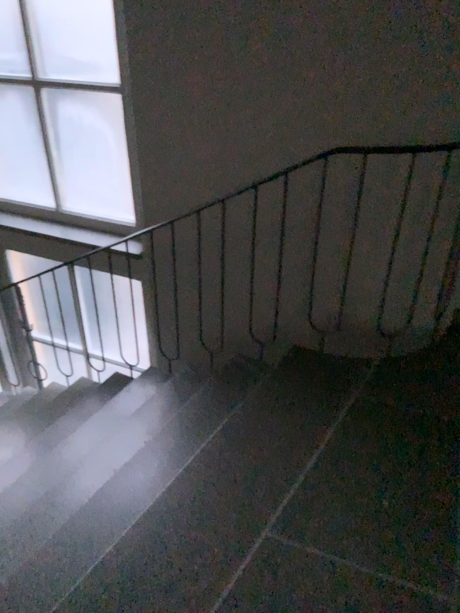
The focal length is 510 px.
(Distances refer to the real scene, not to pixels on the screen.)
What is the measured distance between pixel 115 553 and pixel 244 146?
1.85m

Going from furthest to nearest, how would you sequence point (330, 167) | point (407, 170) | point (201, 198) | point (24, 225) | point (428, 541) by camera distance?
point (24, 225) > point (201, 198) > point (330, 167) > point (407, 170) > point (428, 541)

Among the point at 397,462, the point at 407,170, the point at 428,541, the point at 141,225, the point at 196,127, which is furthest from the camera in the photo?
the point at 141,225

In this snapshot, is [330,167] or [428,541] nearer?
[428,541]

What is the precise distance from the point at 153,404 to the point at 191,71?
1603 millimetres

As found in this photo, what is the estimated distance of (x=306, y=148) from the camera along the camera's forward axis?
2395 mm

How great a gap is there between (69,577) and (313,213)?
5.83 ft

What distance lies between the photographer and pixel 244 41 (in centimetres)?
228

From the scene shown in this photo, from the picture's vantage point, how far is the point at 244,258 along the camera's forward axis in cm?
282

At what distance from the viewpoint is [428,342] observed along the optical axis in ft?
7.82

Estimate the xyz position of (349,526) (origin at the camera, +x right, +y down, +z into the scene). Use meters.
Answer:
(0.37, 0.69, 1.56)

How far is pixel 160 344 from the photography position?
3.18m

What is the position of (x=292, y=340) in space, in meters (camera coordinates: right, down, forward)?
(0.36, 0.23, 2.91)

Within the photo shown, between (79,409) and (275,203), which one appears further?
(79,409)

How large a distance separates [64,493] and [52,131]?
2228mm

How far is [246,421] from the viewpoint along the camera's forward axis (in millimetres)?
1942

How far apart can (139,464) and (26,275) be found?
2.32m

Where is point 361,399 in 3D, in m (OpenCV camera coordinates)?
(0.53, 0.40, 2.05)

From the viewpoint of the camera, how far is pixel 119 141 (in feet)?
10.1

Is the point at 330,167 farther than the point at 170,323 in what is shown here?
No

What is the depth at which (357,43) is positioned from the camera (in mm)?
2109

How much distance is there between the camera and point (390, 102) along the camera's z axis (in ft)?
7.07

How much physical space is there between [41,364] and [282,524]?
10.0 feet
